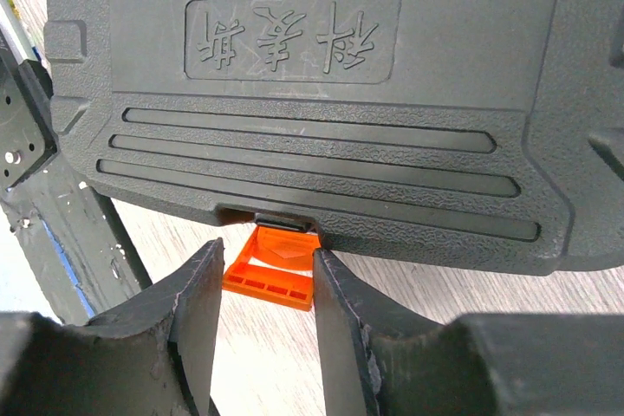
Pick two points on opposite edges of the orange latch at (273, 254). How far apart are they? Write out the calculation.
Actual size ≈ 2.9 cm
Opposite edges: (266, 299), (277, 229)
Apparent size = √((277 - 266)² + (299 - 229)²) = 71 px
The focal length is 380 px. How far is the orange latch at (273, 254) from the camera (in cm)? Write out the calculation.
Distance from the camera = focal length · actual size / apparent size = 380 · 2.9 / 71 = 15.5 cm
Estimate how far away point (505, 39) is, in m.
0.101
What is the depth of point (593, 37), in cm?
9.4
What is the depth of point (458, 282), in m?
0.180
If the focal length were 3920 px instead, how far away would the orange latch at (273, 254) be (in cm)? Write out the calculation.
Distance from the camera = focal length · actual size / apparent size = 3920 · 2.9 / 71 = 160.1 cm
